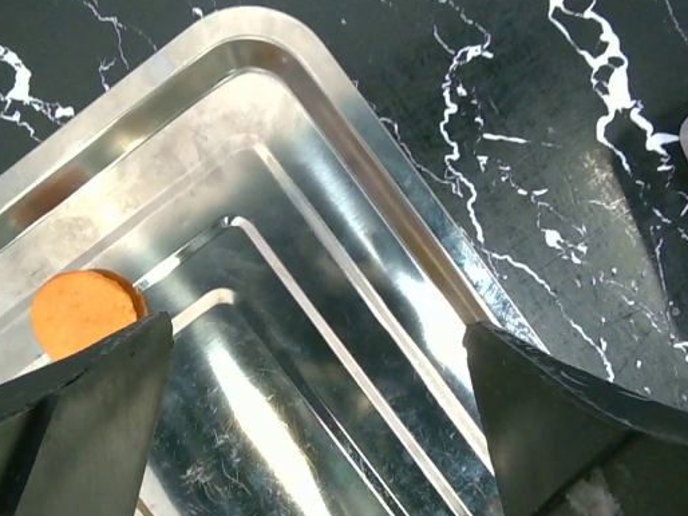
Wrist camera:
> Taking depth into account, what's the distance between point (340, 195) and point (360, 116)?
0.032m.
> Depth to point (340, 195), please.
0.211m.
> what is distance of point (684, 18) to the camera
0.210m.
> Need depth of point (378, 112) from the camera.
0.211m.
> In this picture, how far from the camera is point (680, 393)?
0.216m.
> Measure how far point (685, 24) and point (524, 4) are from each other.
0.065m.
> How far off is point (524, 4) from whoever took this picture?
0.210m.
